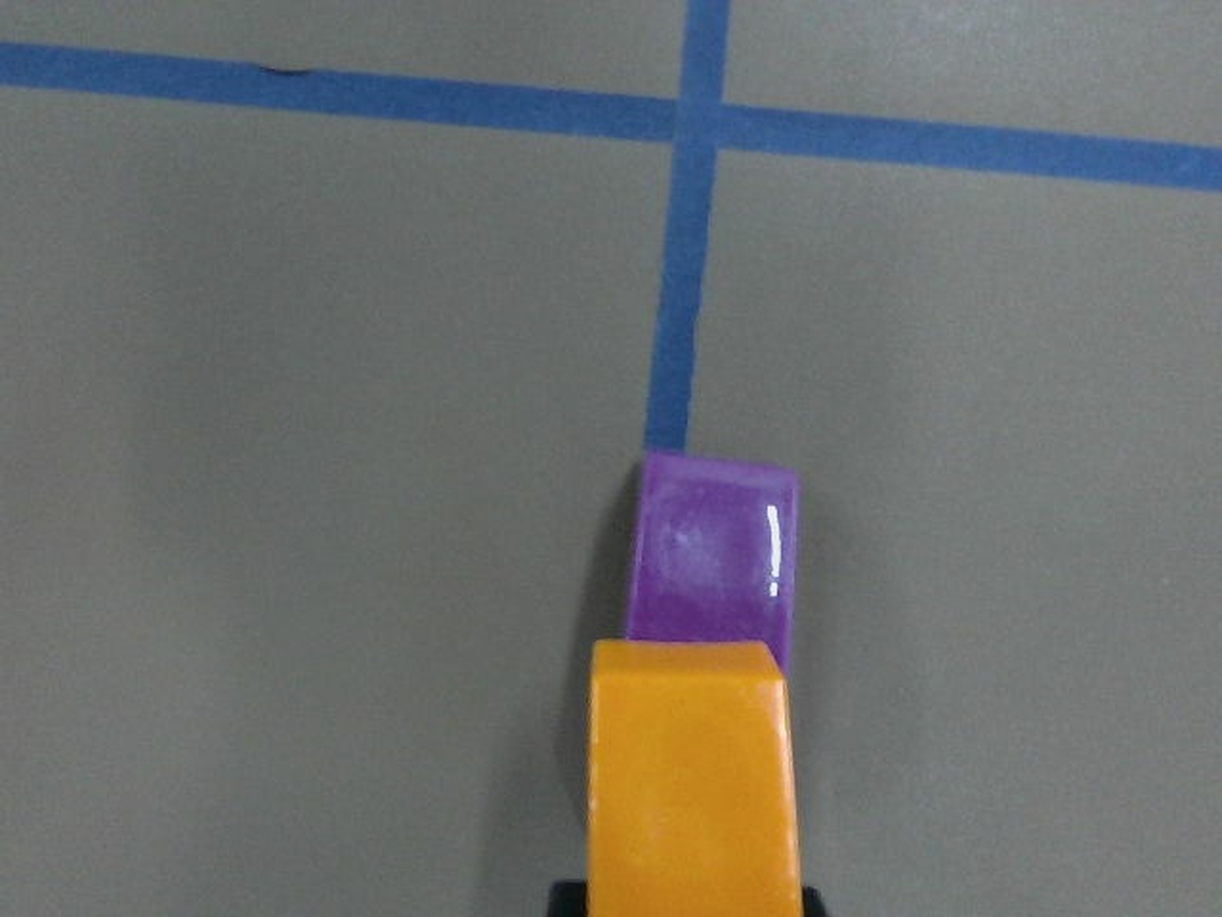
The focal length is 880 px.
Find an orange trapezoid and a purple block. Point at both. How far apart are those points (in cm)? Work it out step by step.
Orange trapezoid: pixel (692, 776), depth ≈ 13.7 cm
Purple block: pixel (715, 545), depth ≈ 17.7 cm
Gap in the image plane ≈ 3.3 cm
Depth gap = 17.7 − 13.7 = 4.0 cm
Distance = √(gap in the image plane² + depth gap²) = √(3.3² + 4.0²) = 5.2 cm
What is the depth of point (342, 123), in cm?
20.0
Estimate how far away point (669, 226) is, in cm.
19.8
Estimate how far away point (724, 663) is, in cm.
14.6
